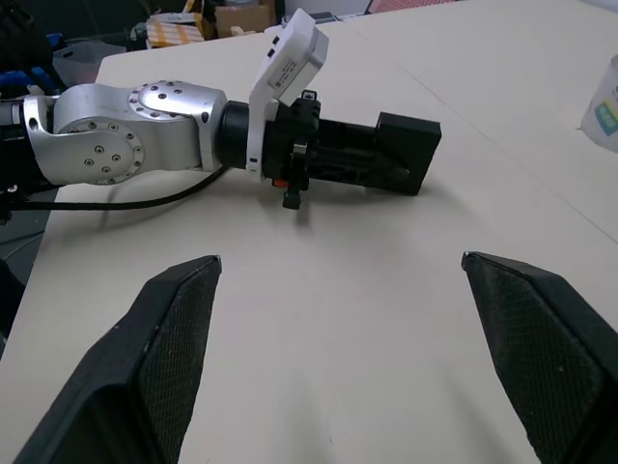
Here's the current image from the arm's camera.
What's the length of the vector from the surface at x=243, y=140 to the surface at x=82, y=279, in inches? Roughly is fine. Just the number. 6
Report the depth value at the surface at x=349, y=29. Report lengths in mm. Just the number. 601
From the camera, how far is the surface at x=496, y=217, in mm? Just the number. 282
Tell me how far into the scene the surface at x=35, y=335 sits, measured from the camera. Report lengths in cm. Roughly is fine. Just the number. 23
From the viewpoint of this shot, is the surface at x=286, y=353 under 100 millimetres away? no
